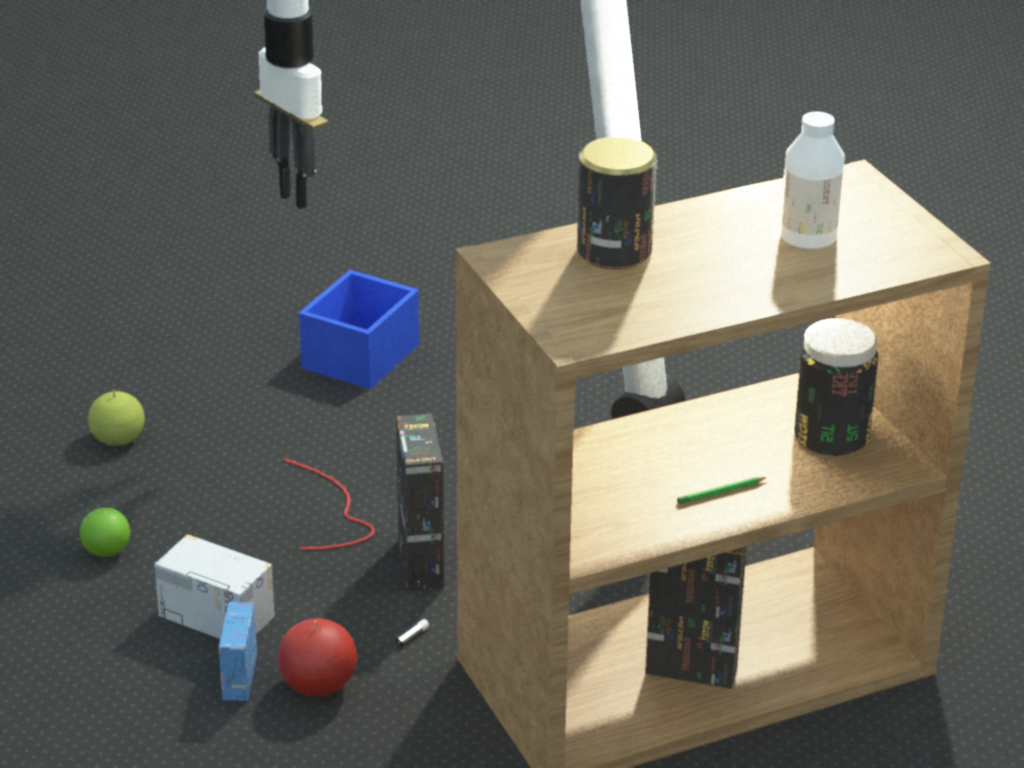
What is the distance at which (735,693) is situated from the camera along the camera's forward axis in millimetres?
2598

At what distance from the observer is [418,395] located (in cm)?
311.1

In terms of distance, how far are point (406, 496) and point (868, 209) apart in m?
0.61

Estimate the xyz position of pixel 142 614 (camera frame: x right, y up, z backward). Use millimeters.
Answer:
(-414, -258, -2731)

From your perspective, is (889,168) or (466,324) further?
(889,168)

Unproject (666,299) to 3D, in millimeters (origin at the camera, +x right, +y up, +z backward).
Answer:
(147, 80, -2312)

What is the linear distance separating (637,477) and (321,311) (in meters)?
0.78

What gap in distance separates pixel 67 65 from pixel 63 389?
0.96 m

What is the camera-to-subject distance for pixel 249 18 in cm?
406.8

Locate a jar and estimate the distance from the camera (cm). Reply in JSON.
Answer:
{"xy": [836, 387], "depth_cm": 248.2}

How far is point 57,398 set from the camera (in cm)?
309.8

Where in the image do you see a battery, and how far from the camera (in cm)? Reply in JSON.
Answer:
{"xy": [412, 633], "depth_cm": 269.3}

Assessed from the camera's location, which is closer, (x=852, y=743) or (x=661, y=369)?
(x=852, y=743)

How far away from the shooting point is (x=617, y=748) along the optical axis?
2523 millimetres

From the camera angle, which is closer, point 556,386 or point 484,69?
point 556,386

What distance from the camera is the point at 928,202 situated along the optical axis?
139.86 inches

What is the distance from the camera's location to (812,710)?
8.536ft

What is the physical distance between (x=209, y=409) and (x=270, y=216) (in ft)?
1.65

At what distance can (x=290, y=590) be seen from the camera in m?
2.77
